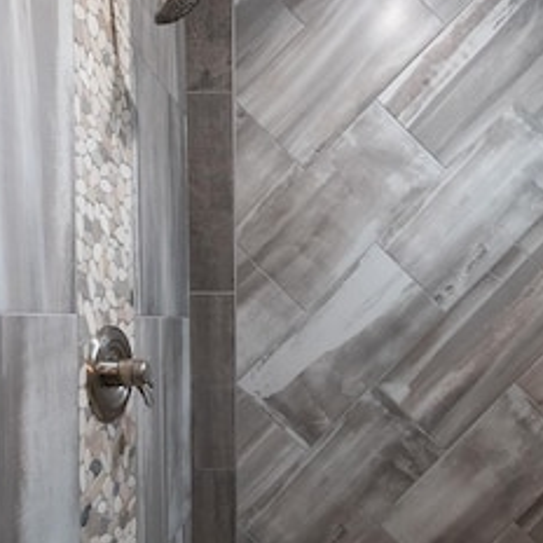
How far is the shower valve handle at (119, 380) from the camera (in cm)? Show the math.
Opposite edges: (111, 324), (111, 424)
Real size ≈ 16.4 cm
Apparent size = 424 - 324 = 100 px
Focal length ≈ 920 px
Distance = focal length · real size / apparent size = 920 · 16.4 / 100 = 150.9 cm
